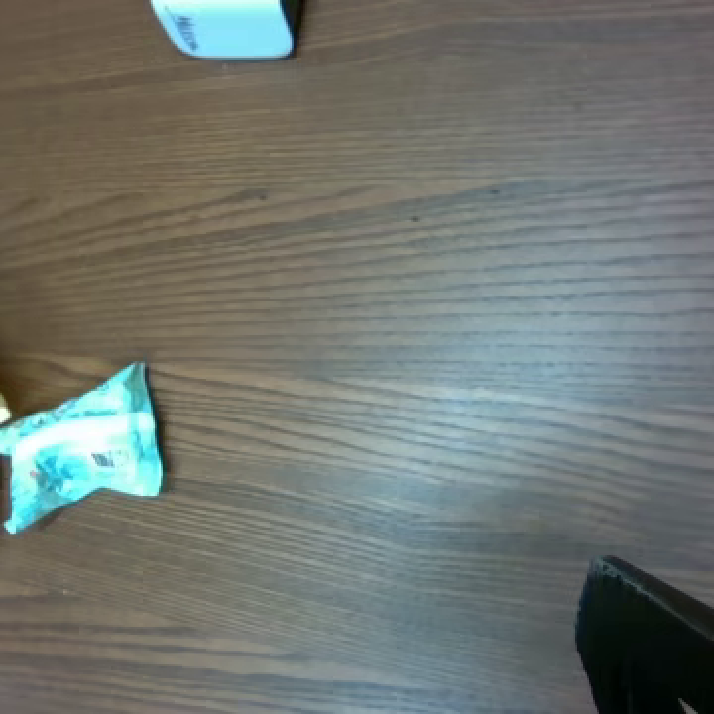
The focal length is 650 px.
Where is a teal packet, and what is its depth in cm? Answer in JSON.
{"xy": [82, 447], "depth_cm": 40.8}
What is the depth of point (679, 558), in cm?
31.5
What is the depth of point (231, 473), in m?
0.407
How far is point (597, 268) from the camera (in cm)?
34.5
